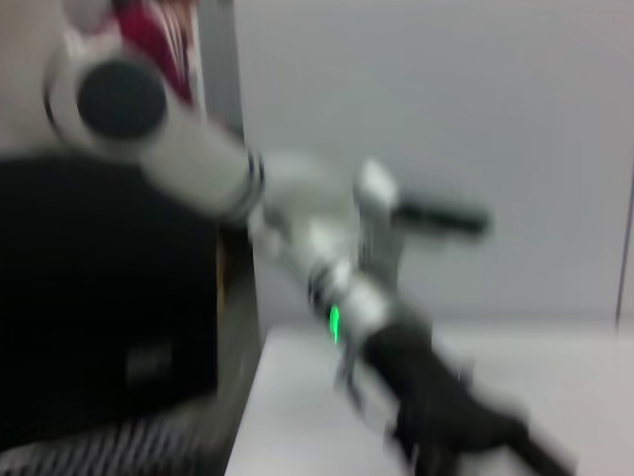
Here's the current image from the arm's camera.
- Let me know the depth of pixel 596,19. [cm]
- 72.2 cm.
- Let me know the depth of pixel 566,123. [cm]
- 76.0 cm.
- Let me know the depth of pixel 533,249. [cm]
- 81.0 cm.
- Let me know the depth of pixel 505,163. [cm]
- 78.2 cm.
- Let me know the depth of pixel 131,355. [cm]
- 84.3 cm.
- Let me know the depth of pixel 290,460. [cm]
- 63.8 cm.
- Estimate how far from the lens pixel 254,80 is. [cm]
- 78.7 cm.
